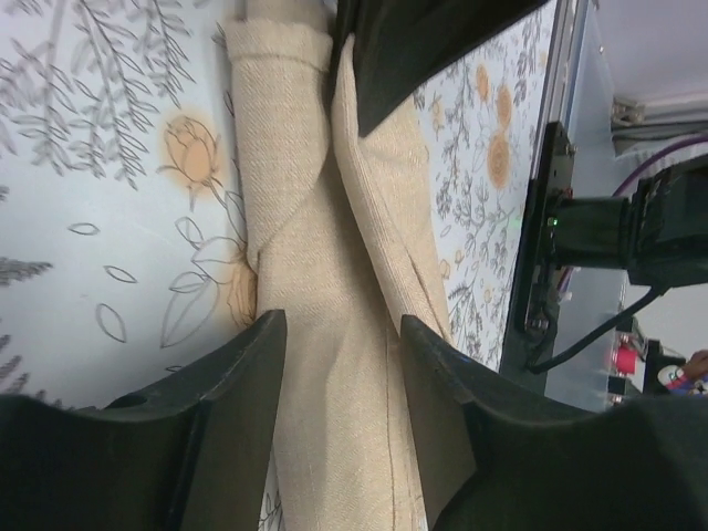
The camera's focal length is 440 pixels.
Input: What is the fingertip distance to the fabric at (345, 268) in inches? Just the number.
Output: 1.2
